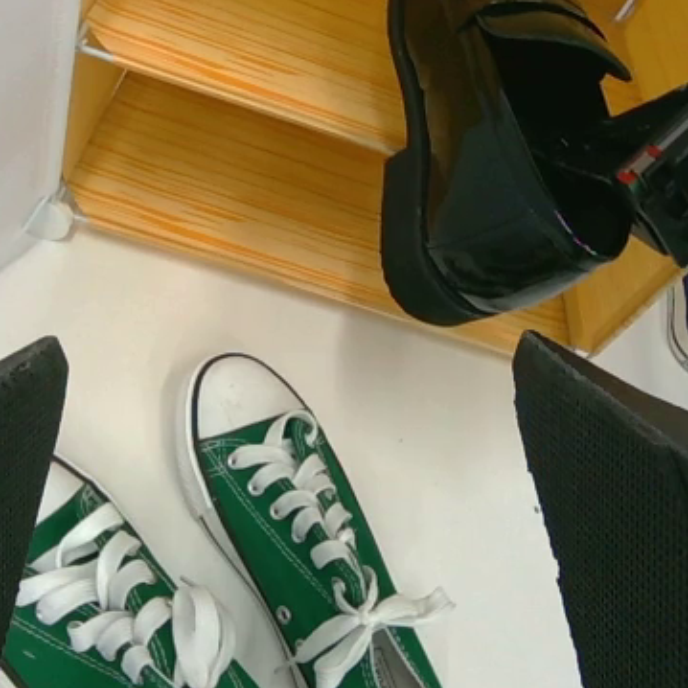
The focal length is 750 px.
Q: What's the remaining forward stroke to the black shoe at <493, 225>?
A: 0.145 m
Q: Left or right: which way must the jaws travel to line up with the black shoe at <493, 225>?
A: right
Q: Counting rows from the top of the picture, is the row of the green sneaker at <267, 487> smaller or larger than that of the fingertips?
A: larger
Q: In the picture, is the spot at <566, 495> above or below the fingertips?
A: below
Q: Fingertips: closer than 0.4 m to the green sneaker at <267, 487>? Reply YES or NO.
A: YES
